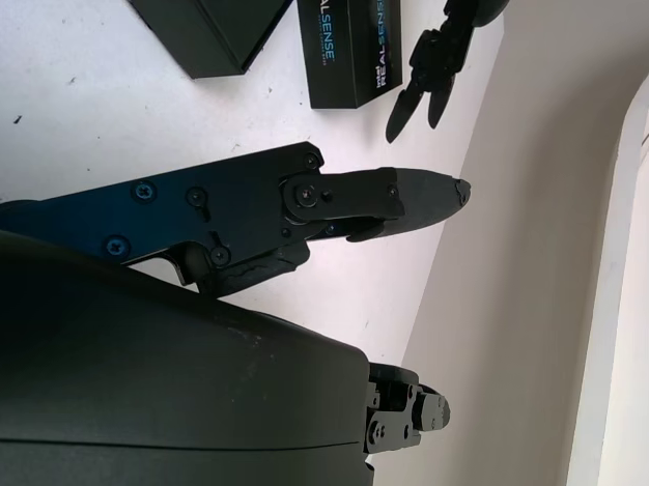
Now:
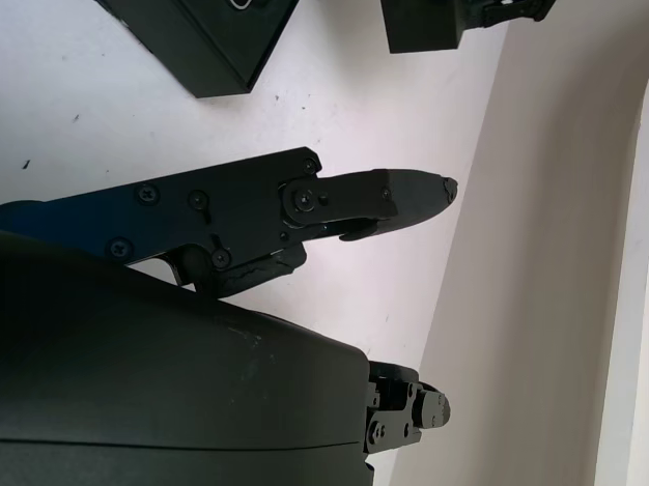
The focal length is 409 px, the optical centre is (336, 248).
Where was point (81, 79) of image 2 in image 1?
[78, 44]
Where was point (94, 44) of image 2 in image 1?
[95, 12]
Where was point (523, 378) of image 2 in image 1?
[499, 392]
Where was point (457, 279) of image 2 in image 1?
[439, 291]
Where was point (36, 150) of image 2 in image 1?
[27, 108]
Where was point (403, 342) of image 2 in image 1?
[382, 350]
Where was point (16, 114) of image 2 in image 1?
[9, 69]
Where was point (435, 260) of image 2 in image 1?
[419, 271]
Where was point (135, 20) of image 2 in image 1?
out of view
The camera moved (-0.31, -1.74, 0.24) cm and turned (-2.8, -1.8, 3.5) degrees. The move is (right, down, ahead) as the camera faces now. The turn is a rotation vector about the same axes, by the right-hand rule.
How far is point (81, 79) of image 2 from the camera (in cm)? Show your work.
In image 1: (78, 44)
Lens distortion: small
Without the rotation = (78, 44) rotated by (2.8, 1.8, -3.5) degrees = (77, 39)
Parallax in y = 39 - 79 = -40 px
Pixels from centre = 39 - 248 = -209 px
Depth = (focal length * move down - pixels from centre * move ahead) / parallax = (409 * (-1.74) - (-209) * 0.24) / (-40) = (-711.66 - (-50.16)) / (-40) = -661.5 / (-40) = 16.5 cm
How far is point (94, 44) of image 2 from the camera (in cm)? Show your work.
In image 1: (95, 12)
Lens distortion: small
Without the rotation = (95, 12) rotated by (2.8, 1.8, -3.5) degrees = (91, 4)
Parallax in y = 4 - 44 = -40 px
Pixels from centre = 4 - 248 = -244 px
Depth = (focal length * move down - pixels from centre * move ahead) / parallax = (409 * (-1.74) - (-244) * 0.24) / (-40) = (-711.66 - (-58.56)) / (-40) = -653.1 / (-40) = 16.3 cm
